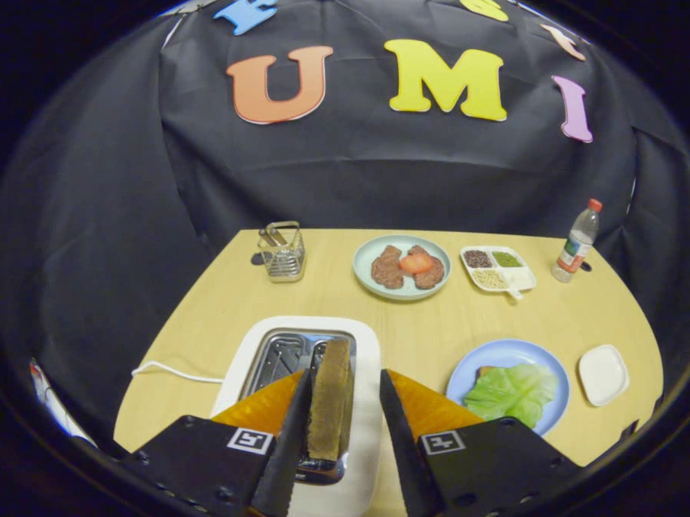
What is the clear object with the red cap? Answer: It is a plastic bottle with a label around it.
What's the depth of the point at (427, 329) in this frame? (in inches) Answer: 14.5
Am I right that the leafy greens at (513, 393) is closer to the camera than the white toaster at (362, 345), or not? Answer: Nope
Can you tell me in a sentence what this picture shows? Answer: A two-fingered gripper is positioned over a white toaster with a slice of bread, on a wooden table set with various foods.
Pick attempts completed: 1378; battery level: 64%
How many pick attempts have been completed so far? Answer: 1378 pick attempts
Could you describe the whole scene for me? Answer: A light wooden table holds food and kitchen items in front of a black cloth hung with colorful letters. A gripper reaches in from the bottom, near a slice of bread at a toaster. Around it are plates of food, a divided dish, a small metal basket and a bottle.
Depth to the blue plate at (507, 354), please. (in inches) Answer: 11.2
